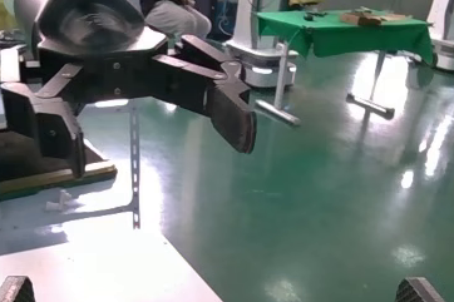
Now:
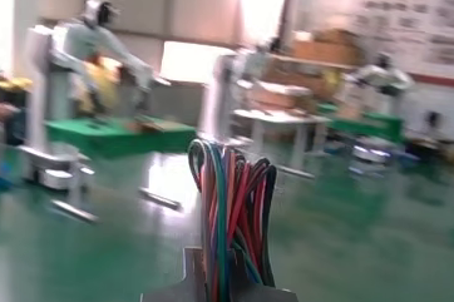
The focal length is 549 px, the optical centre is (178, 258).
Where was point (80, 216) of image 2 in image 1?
[282, 117]
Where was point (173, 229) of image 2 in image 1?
[381, 139]
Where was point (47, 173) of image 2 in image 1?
[250, 70]
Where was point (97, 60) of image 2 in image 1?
out of view
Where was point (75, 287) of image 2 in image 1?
[273, 192]
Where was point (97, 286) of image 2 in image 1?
[296, 193]
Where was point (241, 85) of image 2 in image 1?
out of view
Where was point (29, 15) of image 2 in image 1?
out of view
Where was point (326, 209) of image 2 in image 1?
out of view
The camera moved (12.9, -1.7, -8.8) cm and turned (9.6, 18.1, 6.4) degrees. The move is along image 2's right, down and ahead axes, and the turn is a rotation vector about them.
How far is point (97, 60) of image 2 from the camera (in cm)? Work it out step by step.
Match in image 1: out of view, so can't triangulate
Depth ≈ 446.6 cm
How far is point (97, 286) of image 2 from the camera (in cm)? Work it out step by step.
Match in image 1: (296, 193)
Lens distortion: small
With the camera's turn undone = (296, 193) rotated by (-9.6, -18.1, -6.4) degrees = (118, 283)
Shift in x = 118 − 97 = 21 px
Pixels from centre = 118 − 178 = -60 px
Depth = (focal length × move right − pixels from centre × move ahead) / shift = (549 × 12.9 − (-60) × (-8.8)) / 21 = (7082.1 − 528) / 21 = 6554.1 / 21 = 312.1 cm
